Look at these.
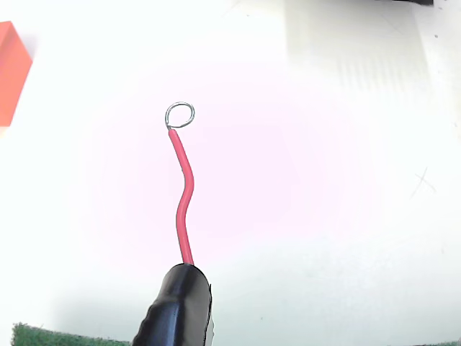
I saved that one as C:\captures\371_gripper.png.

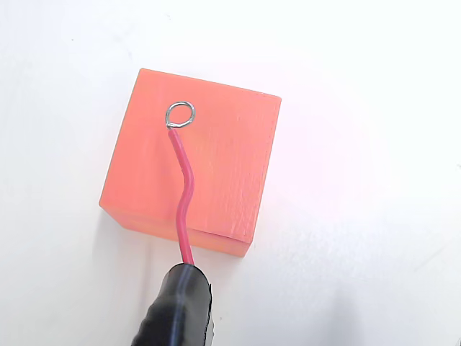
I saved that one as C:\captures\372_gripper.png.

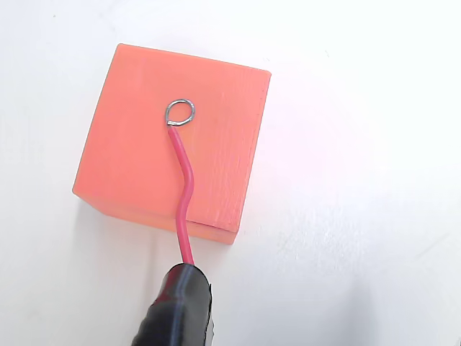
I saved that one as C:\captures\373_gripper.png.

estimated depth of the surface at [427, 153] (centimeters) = 18.6
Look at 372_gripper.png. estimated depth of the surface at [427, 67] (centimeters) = 21.5
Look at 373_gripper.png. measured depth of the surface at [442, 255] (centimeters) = 17.7
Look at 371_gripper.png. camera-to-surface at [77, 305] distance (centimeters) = 22.6
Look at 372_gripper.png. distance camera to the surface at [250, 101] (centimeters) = 14.8
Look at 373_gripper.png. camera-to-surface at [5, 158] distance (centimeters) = 17.3
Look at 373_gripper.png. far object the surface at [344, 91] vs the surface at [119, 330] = surface at [344, 91]
